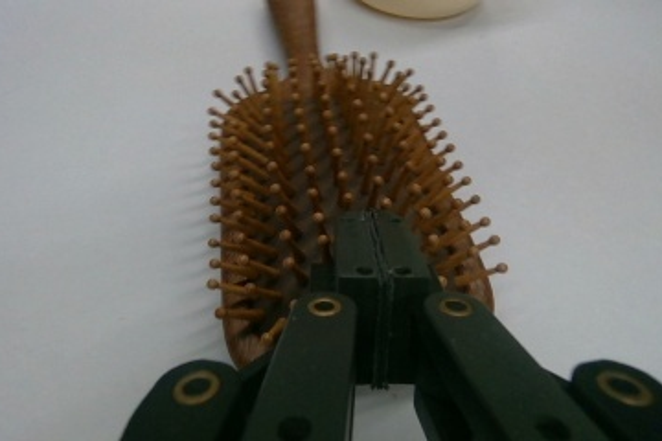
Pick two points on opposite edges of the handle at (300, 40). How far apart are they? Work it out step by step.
Actual size ≈ 1.9 cm
Edges: (284, 46), (316, 36)
Apparent size = sqrt((316 - 284)^2 + (46 - 36)^2) = 34 px
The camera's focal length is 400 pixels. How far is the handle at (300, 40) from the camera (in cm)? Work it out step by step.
Depth = focal length * actual size / apparent size = 400 * 1.9 / 34 = 22.4 cm
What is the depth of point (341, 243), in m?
0.093
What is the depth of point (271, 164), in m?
0.141
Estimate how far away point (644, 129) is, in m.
0.202
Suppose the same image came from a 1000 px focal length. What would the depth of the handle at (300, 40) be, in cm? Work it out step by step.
Depth = focal length * actual size / apparent size = 1000 * 1.9 / 34 = 55.9 cm
